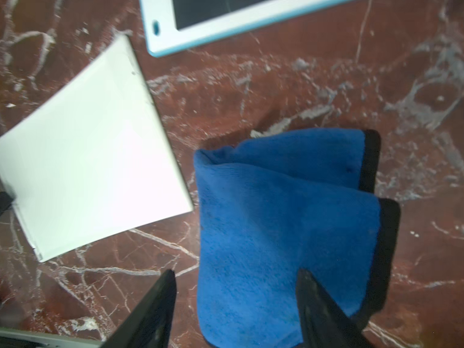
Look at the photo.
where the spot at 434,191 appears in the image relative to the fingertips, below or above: Above
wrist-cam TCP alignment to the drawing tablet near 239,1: Right: 0.002 meters; up: 0.118 meters
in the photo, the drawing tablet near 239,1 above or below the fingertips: Above
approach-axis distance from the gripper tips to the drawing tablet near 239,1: 0.114 meters
